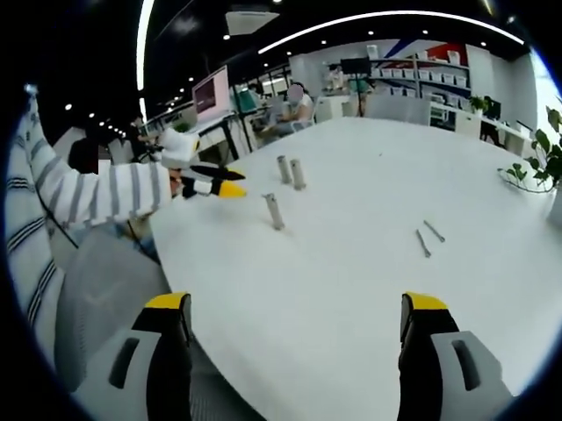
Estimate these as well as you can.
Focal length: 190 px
The picture puts pixel (372, 70) at a depth of 3627 mm.
Relative to the camera, pixel (299, 263) sits at a depth of 239 mm.
Judging by eye, pixel (214, 206) is 417 mm from the camera.
